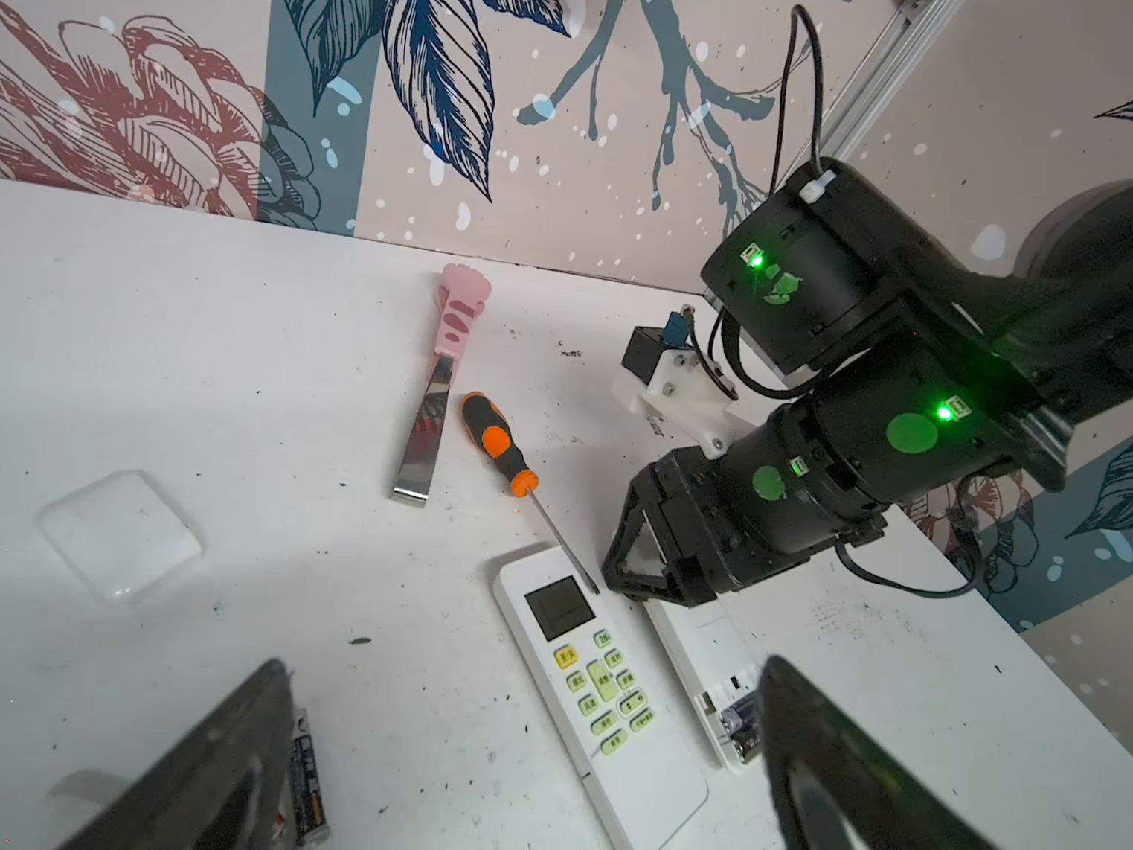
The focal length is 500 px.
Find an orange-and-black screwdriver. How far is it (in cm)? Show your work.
Position in the image: (486, 423)
Edge pixels: (466, 395), (598, 593)
Apparent size = √((598 − 466)² + (593 − 395)²) = 238 px
Physical size ≈ 14.8 cm
Depth = focal length × physical size ÷ apparent size = 500 × 14.8 ÷ 238 = 31.1 cm
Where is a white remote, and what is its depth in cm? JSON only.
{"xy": [645, 786], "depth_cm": 22.3}
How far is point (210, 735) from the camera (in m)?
0.07
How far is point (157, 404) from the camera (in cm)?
27.3
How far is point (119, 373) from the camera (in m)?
0.28
